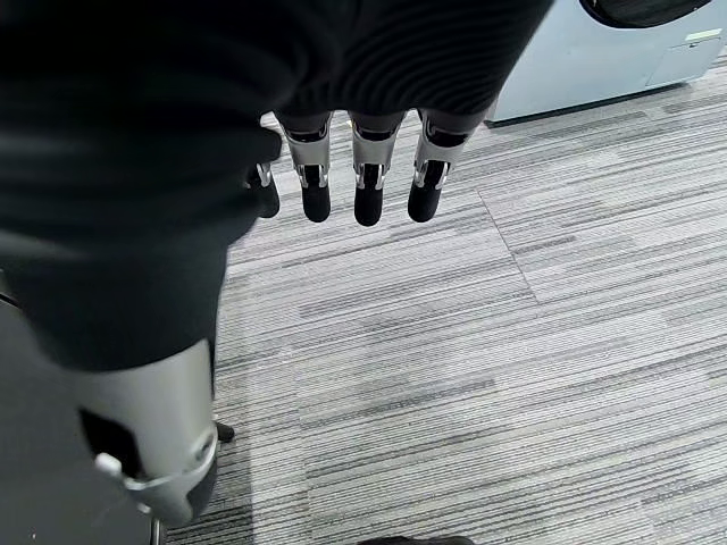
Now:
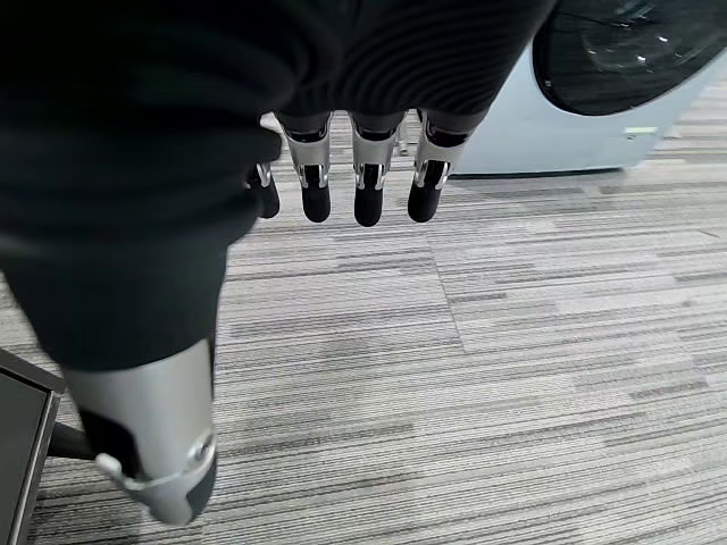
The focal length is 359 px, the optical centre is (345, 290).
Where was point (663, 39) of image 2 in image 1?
out of view
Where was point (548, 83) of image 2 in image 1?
[593, 2]
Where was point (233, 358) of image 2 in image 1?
[306, 336]
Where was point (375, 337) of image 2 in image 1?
[440, 300]
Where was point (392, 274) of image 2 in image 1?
[448, 235]
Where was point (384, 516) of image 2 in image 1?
[479, 469]
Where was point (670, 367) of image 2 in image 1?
out of view
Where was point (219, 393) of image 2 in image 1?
[299, 370]
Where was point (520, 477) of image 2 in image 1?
[618, 419]
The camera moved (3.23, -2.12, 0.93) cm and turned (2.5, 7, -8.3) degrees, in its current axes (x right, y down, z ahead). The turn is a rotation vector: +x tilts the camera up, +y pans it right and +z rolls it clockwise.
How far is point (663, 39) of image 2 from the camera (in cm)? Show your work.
Same point in image 1: out of view, so can't triangulate
Depth by eye ≈ 68.3 cm
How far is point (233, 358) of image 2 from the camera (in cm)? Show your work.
Same point in image 1: (306, 336)
Lens distortion: small
Corrected for the turn = (306, 336) rotated by (-2.5, -7, 8.3) degrees = (253, 344)
Disparity in x = 253 - 233 = 20 px
Pixels from centre = 253 - 345 = -92 px
Depth = (focal length × move right - pixels from centre × move ahead) / disparity = (359 × 3.23 - (-92) × 0.93) / 20 = (1159.57 - (-85.56)) / 20 = 1245.13 / 20 = 62.3 cm
